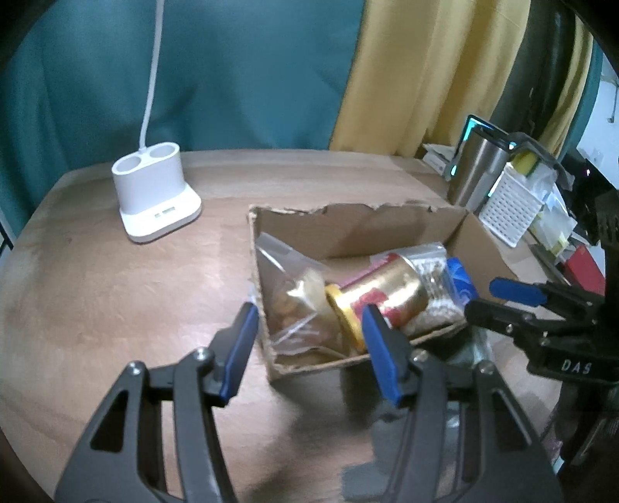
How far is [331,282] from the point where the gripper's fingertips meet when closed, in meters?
0.10

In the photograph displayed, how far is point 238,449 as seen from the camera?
118mm

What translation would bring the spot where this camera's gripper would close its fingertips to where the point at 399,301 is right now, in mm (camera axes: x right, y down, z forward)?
(63, 0, 20)

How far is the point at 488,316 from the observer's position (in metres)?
0.12

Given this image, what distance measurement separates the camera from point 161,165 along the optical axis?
22.4 cm

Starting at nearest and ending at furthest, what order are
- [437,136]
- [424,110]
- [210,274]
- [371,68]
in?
[210,274] < [371,68] < [424,110] < [437,136]

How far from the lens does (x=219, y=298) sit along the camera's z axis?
0.659ft

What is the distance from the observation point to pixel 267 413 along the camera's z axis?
5.56 inches

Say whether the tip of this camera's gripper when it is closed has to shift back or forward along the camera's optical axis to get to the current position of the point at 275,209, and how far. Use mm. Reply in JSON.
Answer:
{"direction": "forward", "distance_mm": 56}

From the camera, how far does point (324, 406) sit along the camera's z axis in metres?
0.15

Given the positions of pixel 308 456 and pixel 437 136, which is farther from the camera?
pixel 437 136

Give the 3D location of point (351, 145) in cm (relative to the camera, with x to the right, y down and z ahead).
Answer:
(9.3, -22.2, 45.9)

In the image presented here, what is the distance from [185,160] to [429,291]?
414 mm

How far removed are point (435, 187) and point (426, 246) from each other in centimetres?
27.0

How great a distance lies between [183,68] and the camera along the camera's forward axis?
252 mm

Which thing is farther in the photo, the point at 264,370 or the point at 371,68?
the point at 371,68

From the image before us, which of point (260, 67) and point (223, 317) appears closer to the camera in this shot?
point (223, 317)

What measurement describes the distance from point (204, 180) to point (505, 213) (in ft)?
1.68

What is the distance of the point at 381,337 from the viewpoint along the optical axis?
8.9 centimetres

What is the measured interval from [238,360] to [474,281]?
282 millimetres

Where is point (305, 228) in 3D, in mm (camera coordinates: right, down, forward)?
(-1, -20, 210)

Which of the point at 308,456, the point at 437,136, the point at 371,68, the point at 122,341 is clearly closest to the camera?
the point at 308,456

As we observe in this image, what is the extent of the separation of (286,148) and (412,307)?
39.0cm

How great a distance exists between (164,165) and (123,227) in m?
0.10

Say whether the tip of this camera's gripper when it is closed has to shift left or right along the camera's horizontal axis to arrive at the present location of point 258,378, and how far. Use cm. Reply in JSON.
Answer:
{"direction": "left", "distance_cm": 3.6}

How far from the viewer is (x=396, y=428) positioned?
111 millimetres

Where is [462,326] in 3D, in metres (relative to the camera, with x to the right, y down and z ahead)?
(0.120, 0.057, 0.148)
